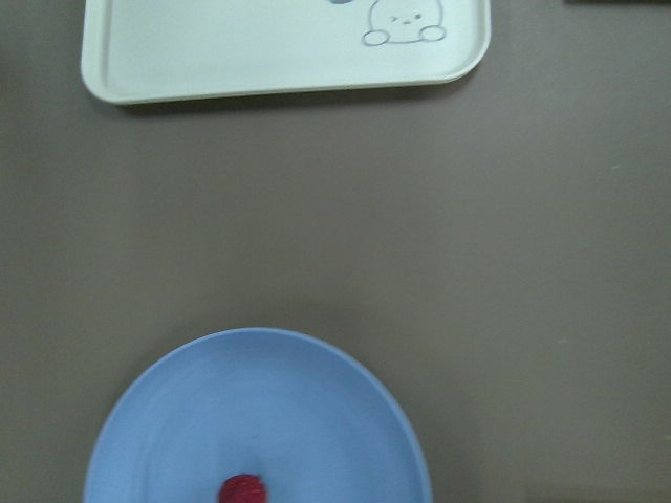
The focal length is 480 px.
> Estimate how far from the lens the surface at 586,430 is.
30.5 centimetres.
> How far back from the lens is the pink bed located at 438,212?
Not found.
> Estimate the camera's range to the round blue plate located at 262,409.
33.0 centimetres.
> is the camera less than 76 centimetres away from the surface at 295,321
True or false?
True.
